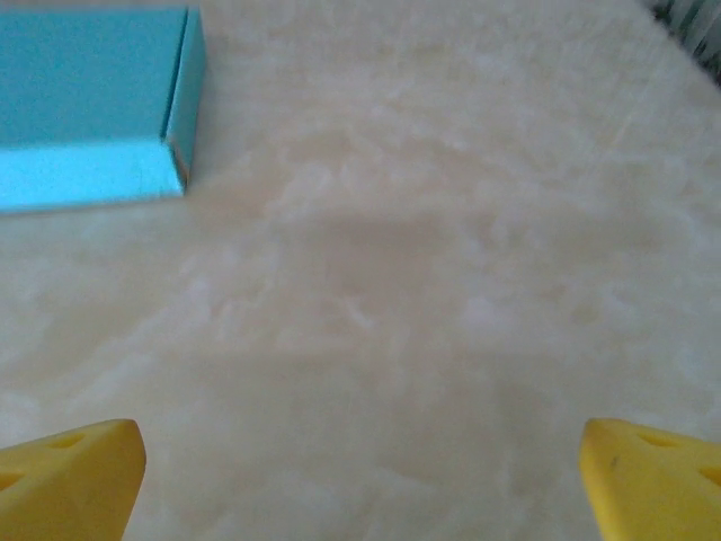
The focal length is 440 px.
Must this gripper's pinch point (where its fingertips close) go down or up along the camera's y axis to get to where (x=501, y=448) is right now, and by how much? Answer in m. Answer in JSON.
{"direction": "down", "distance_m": 0.022}

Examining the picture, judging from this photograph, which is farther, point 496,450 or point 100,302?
point 100,302

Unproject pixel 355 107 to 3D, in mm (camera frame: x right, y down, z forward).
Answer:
(-3, -97, 257)

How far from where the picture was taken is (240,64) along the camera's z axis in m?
0.280

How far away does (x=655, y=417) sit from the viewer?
6.06 inches

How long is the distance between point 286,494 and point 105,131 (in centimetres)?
16.5

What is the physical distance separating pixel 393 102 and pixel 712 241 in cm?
17.9

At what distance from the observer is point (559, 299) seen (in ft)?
0.598

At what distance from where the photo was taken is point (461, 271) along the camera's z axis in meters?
0.189

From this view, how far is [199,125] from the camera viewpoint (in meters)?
0.241

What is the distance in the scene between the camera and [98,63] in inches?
8.69

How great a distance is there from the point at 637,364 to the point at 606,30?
11.23 inches

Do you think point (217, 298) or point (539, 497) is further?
point (217, 298)

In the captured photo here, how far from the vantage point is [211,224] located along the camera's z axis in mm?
198

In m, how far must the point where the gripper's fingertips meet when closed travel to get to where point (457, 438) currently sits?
0.065

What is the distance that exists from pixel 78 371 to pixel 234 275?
6.5 centimetres

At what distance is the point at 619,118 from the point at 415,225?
15.9 cm

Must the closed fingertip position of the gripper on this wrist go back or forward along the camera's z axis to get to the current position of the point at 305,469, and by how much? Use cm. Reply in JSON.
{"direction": "forward", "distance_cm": 4.6}

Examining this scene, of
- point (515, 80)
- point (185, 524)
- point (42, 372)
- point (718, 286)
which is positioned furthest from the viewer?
point (515, 80)

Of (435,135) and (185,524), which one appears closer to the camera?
(185,524)

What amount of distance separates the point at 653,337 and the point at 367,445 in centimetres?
12.1

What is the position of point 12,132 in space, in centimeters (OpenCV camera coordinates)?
(-14.8, -6.1, 18.6)

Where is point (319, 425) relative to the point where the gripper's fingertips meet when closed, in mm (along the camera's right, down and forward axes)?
(-14, 15, 54)

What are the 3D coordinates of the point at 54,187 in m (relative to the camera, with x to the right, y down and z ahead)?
(-0.135, -0.039, 0.194)

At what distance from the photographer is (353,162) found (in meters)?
0.228

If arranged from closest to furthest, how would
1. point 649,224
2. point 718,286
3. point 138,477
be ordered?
point 138,477, point 718,286, point 649,224

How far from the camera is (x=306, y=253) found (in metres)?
0.191
